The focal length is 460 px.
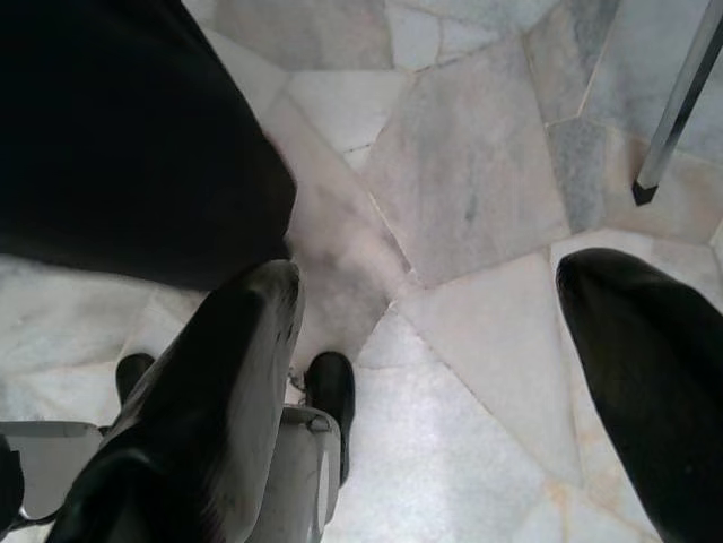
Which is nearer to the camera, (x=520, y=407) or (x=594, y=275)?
(x=594, y=275)

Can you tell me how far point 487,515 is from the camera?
0.64 m

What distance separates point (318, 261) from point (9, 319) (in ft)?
1.41

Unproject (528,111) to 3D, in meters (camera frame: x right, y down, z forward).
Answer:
(0.236, -0.218, 0.636)

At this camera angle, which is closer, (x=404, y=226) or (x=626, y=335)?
(x=626, y=335)

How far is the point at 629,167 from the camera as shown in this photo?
63.9 cm

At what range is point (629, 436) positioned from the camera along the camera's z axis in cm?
7.4

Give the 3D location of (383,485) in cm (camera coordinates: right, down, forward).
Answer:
(3.3, 30.5, 63.0)

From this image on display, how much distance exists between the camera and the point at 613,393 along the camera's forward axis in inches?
3.08

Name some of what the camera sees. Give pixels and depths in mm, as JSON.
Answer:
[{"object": "marble floor", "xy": [476, 192], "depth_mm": 634}]

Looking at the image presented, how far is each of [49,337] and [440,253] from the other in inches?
21.63

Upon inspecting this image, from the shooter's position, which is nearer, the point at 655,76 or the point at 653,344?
the point at 653,344

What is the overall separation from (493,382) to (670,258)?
1.024 feet

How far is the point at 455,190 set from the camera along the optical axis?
24.93 inches

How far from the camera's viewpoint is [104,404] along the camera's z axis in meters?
0.62

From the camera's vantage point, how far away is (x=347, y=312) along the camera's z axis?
0.63 meters

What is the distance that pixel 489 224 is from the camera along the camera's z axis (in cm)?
63.5

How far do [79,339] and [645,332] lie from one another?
2.313 feet
